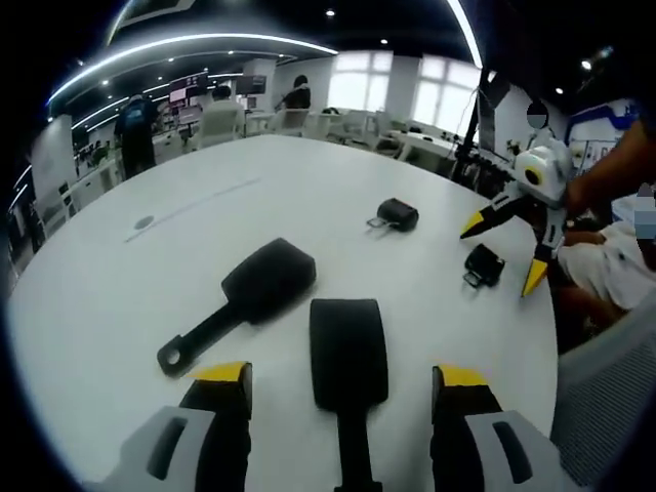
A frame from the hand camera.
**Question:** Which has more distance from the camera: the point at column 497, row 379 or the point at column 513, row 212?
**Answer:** the point at column 513, row 212

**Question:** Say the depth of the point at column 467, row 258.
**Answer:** approximately 24.0 centimeters

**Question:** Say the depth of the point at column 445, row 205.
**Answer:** approximately 39.0 centimeters

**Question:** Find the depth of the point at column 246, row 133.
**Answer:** approximately 222.9 centimeters

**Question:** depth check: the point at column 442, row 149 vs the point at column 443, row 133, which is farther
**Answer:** the point at column 443, row 133

